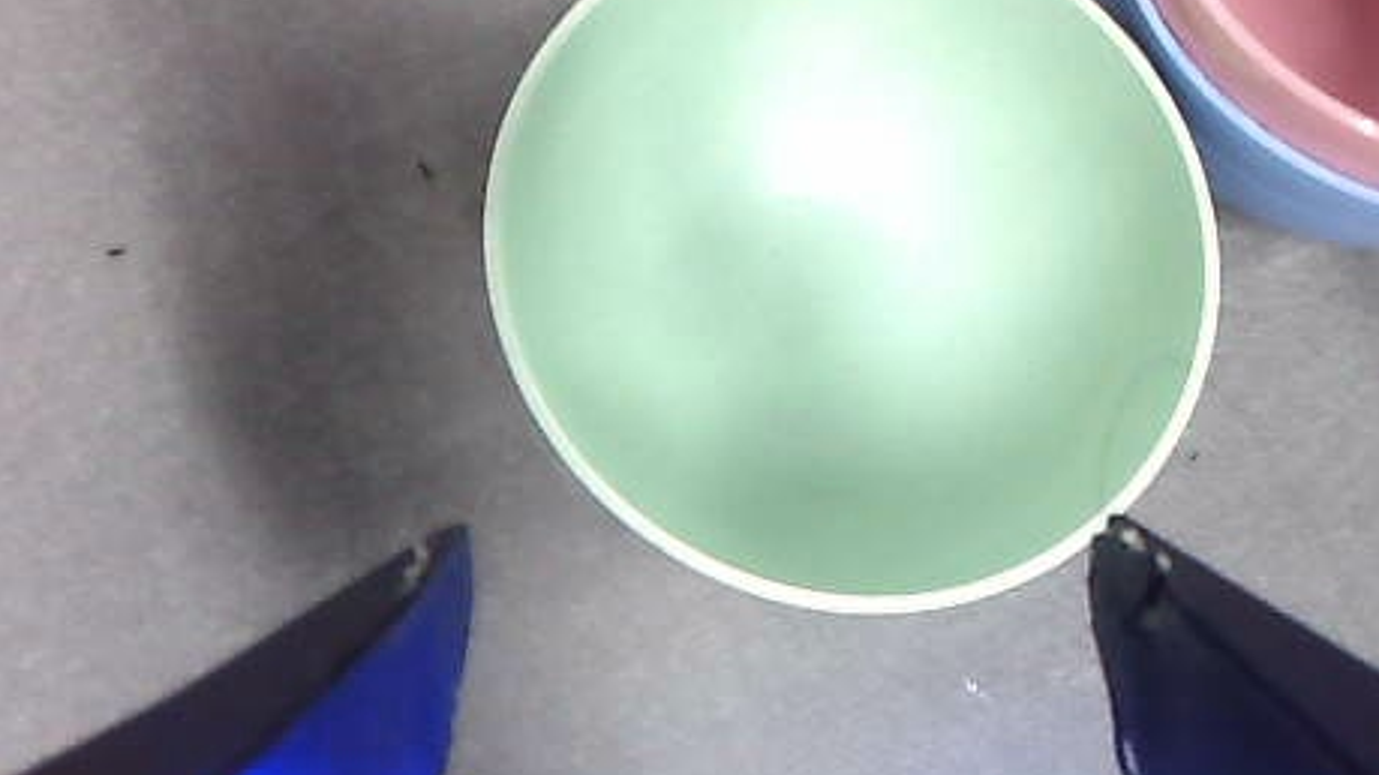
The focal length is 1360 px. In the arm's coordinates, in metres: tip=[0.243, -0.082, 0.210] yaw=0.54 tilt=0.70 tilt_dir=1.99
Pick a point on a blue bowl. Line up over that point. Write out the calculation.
Blue bowl: pixel (1248, 169)
Going straight down, the gripper lands at: (700, 706)
Gap right in the picture ≈ 0.116 m
Gap up in the picture ≈ 0.111 m
Picture right, in the arm's axes = (cos(yaw), sin(yaw)) = (cos(0.54), sin(0.54)) = (0.858, 0.514)
Picture up, in the arm's axes = (-sin(yaw), cos(yaw)) = (-0.514, 0.858)
Move = gap right × picture right + gap up × picture up = 0.116 × (0.858, 0.514) + 0.111 × (-0.514, 0.858) = (0.042, 0.155) m
Goal = tip + move = (0.243, -0.082) + (0.042, 0.155) = (0.285, 0.073) m
Length of the move = √(0.042² + 0.155²) = 0.161 m
Already lined up (within 0.02 m)? 0.161 ≥ 0.02, so no
